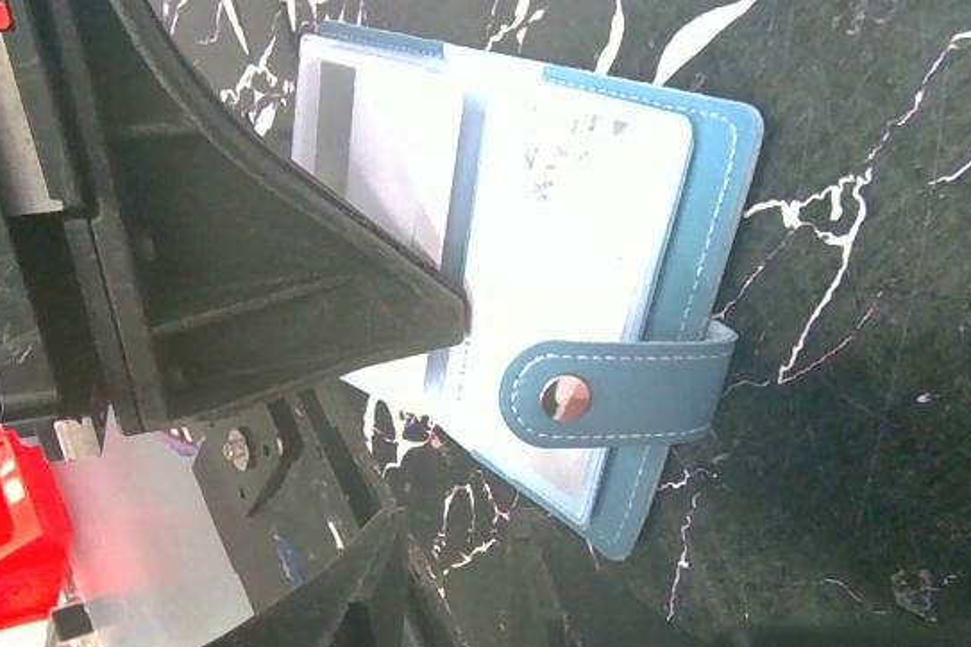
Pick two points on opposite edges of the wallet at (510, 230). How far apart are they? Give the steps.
Physical span ≈ 9.5 cm
Opposite edges: (467, 450), (543, 64)
Span in the image = √((543 - 467)² + (450 - 64)²) = 393 px
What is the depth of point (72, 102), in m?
0.133
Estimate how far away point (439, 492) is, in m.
0.250
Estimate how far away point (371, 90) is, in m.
0.208
